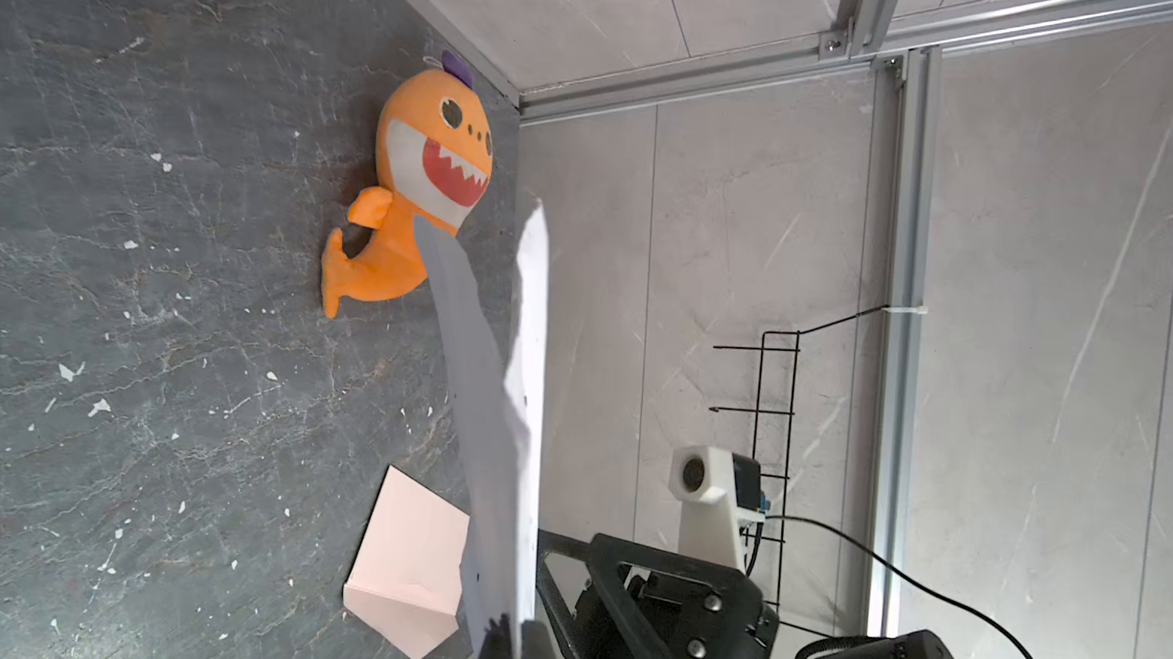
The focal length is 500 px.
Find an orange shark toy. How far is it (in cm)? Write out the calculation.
Location: (434, 134)
Edge pixels: (369, 301), (468, 68)
Apparent size = √((468 − 369)² + (301 − 68)²) = 253 px
Physical size ≈ 21.9 cm
Distance = focal length × physical size / apparent size = 500 × 21.9 / 253 = 43.3 cm
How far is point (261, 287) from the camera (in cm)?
37.7
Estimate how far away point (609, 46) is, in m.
0.637
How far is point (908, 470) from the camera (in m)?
0.567
